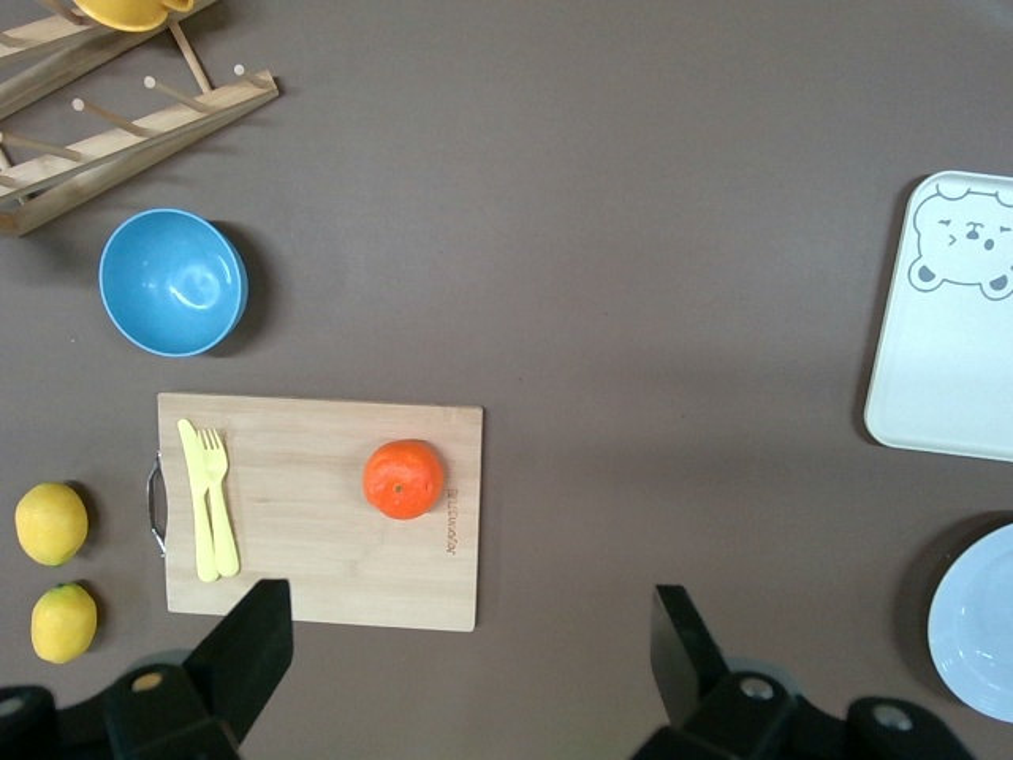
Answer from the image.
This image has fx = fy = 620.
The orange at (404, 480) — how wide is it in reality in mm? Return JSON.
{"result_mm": 77}
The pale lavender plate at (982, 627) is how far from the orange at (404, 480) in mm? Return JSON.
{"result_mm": 611}
